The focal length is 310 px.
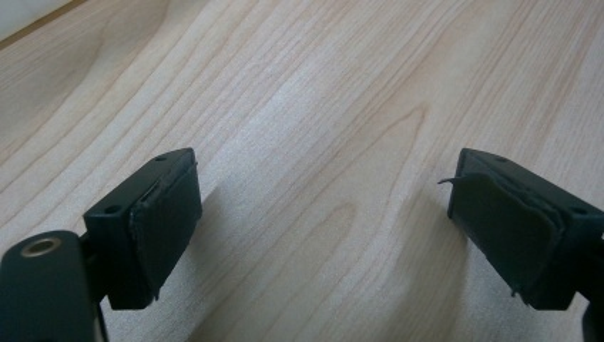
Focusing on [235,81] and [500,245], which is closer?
[500,245]

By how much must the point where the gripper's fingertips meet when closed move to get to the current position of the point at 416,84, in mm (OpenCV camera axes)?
(35, -36, 11)

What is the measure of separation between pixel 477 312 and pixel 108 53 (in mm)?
164

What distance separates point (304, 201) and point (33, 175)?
9.3cm

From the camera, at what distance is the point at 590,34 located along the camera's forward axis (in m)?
0.134

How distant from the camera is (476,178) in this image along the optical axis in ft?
0.258

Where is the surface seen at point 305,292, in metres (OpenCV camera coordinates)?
(0.001, 0.036, 0.090)

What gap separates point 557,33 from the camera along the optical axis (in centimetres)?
13.4

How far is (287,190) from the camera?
10.4cm

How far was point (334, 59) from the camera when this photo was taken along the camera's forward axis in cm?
12.7

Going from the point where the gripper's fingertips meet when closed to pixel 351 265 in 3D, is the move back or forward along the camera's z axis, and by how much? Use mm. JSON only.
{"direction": "back", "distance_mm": 18}

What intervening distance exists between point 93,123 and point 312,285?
0.099 meters

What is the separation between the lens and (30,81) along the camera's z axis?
0.122 m

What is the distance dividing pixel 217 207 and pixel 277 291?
3.3 cm

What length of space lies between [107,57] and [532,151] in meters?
0.169

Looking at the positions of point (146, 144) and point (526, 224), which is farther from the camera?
point (146, 144)

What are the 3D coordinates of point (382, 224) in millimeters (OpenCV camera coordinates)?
(26, 17, 99)

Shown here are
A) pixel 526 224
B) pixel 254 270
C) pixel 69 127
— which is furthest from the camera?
pixel 69 127

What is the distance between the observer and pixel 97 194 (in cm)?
10.3

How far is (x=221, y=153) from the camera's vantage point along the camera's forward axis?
4.30 inches

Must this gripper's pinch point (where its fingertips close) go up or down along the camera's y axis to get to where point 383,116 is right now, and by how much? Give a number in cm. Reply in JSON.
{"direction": "up", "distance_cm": 2.3}

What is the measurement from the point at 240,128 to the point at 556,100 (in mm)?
122

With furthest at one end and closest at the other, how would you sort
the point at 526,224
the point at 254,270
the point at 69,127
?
the point at 69,127 > the point at 254,270 > the point at 526,224

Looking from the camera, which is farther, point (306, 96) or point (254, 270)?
point (306, 96)

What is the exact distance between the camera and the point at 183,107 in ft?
0.384

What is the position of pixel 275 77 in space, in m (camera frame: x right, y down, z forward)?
(-0.011, -0.037, 0.123)

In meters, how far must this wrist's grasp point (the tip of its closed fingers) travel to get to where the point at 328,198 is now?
0.012
